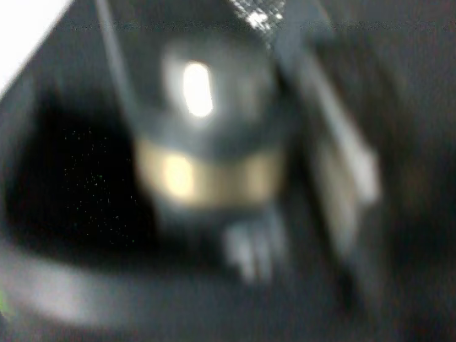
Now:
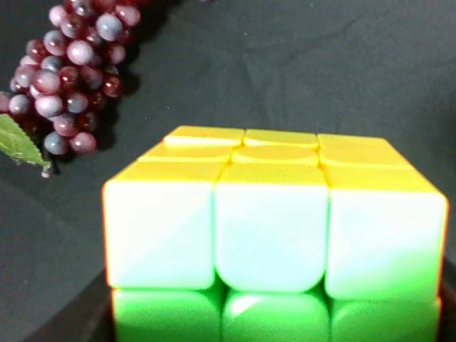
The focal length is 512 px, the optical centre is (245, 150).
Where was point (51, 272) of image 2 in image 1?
out of view
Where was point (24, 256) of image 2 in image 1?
out of view
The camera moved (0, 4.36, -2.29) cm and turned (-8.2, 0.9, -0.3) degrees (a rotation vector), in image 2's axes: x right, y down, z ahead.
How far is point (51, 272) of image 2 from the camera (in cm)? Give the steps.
In image 1: out of view, so can't triangulate
Estimated depth ≈ 40.5 cm
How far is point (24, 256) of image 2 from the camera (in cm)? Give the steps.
In image 1: out of view, so can't triangulate
Estimated depth ≈ 41.1 cm
